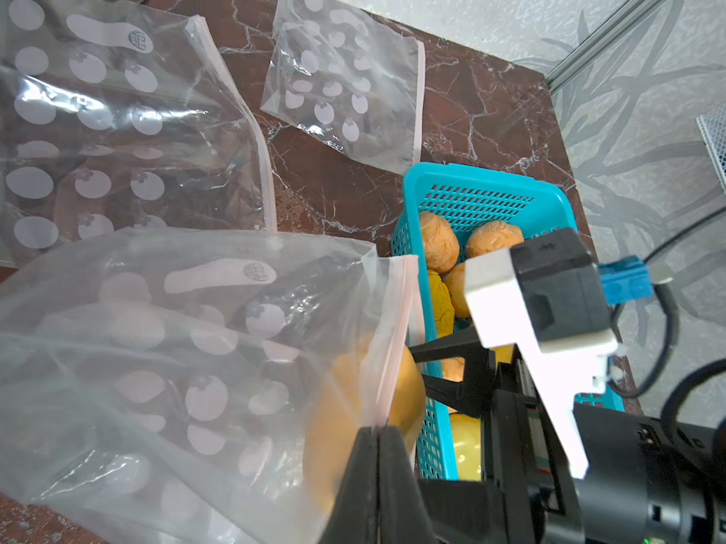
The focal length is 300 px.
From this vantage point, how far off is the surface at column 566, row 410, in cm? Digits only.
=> 11.4
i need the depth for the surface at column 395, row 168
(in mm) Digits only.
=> 421
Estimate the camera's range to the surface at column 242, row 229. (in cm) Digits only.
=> 32.4
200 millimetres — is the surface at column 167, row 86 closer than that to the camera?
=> Nope
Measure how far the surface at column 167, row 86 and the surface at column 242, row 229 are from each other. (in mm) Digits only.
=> 154
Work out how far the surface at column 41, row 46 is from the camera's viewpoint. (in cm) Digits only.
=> 27.9
